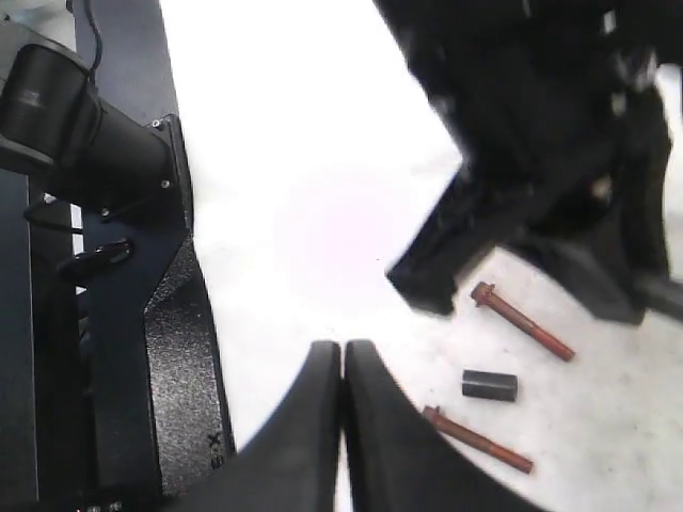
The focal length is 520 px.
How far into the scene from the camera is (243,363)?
0.424 meters

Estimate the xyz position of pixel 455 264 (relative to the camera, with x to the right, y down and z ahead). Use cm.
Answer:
(3.8, 1.1, 17.4)

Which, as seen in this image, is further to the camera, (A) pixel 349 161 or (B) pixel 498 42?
(A) pixel 349 161

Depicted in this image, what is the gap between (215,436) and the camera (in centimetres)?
41.3

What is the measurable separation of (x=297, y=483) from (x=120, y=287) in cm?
47.1

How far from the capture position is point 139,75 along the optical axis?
56.5 centimetres

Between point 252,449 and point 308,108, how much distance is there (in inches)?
16.64

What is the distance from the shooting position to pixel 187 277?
465 millimetres

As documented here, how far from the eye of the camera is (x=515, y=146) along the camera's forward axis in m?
0.168

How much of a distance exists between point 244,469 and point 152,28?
0.603m

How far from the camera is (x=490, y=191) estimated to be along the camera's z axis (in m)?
0.184

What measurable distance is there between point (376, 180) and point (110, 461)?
1.064 ft

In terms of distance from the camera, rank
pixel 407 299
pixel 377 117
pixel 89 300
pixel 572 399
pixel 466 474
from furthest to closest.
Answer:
pixel 89 300 → pixel 377 117 → pixel 572 399 → pixel 407 299 → pixel 466 474

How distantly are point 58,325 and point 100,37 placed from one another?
1.066ft

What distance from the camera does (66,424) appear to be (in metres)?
0.496

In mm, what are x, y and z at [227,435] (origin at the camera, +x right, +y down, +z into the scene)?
(-89, 159, 411)

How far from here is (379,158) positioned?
0.431 metres

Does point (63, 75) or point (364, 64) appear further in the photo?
point (364, 64)

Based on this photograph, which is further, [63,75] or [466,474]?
[63,75]

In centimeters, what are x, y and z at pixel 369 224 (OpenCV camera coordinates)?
(2.2, -0.6, 41.7)

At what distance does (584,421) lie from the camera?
0.326 m

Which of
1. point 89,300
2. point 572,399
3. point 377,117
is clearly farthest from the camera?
point 89,300
